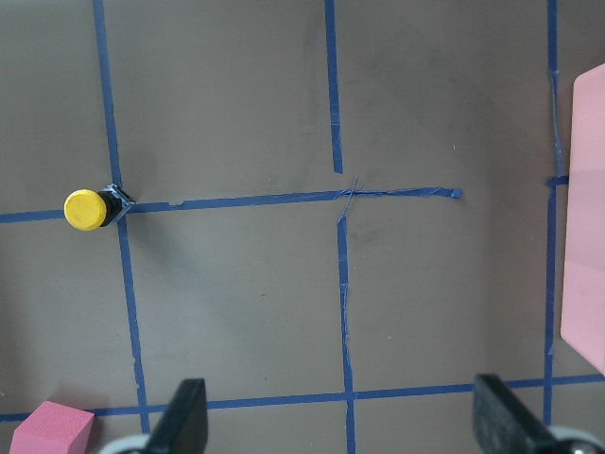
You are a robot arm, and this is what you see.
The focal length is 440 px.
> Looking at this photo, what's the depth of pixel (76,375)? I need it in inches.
I'd say 19.9 in.
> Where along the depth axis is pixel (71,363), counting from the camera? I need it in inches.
19.9 in from the camera.
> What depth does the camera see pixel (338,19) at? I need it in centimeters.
Maybe 45.5 cm.
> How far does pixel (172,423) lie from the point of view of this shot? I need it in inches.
I'd say 4.6 in.
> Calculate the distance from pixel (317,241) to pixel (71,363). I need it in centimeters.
The distance is about 31.6 cm.
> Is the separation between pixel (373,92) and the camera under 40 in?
Yes.
